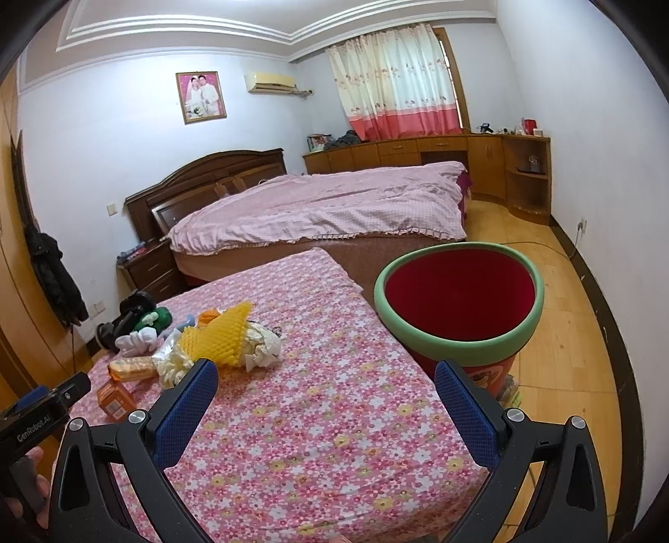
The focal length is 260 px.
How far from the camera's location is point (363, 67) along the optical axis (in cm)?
253.8

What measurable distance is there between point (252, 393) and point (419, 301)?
0.330m

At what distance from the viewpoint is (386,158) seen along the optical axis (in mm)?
2912

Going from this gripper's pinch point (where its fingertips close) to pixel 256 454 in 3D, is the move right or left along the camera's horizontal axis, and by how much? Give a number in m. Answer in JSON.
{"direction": "left", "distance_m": 0.066}

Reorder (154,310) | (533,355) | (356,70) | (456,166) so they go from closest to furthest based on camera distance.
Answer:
1. (154,310)
2. (533,355)
3. (456,166)
4. (356,70)

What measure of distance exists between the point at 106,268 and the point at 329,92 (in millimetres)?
3614

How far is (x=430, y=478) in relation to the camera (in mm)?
141

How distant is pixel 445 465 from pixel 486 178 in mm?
3024

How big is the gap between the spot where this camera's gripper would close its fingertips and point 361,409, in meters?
0.117

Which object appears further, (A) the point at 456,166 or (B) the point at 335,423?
(A) the point at 456,166

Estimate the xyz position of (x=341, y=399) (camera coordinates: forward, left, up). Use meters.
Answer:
(0.230, -0.012, -0.108)

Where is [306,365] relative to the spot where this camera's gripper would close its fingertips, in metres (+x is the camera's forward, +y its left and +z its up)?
(0.158, 0.027, -0.055)

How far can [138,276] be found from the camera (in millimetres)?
1533

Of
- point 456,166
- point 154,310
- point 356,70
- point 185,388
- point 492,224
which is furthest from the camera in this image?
point 356,70

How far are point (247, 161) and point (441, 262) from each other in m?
2.833

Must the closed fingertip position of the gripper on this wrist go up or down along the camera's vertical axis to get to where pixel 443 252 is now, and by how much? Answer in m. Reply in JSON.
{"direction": "up", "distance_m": 0.094}

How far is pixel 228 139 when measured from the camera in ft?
7.859

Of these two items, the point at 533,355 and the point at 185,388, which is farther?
the point at 533,355

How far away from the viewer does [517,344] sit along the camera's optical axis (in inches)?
8.96

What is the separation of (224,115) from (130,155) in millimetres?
1205

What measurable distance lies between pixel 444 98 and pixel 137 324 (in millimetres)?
3613

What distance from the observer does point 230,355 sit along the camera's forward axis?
259 mm

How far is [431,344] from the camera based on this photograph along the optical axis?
257mm

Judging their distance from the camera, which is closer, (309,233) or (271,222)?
(309,233)

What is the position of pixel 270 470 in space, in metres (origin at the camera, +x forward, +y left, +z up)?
(0.176, 0.050, -0.158)

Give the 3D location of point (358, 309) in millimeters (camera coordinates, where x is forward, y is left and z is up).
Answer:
(351, -40, -32)

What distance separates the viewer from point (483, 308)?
0.425m
